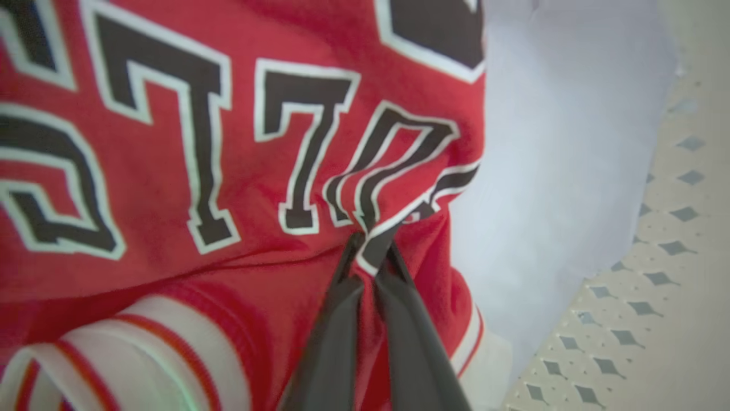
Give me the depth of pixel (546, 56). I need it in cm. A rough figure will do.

Estimated at 21 centimeters.

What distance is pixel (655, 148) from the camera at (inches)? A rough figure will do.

I'd estimate 10 inches.

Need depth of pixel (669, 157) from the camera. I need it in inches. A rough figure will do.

Roughly 10 inches.

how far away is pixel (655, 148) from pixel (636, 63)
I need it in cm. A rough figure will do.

8 centimeters or so.

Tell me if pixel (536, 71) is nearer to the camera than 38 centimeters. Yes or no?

Yes

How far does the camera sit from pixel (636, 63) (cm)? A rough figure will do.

Approximately 23 centimeters.

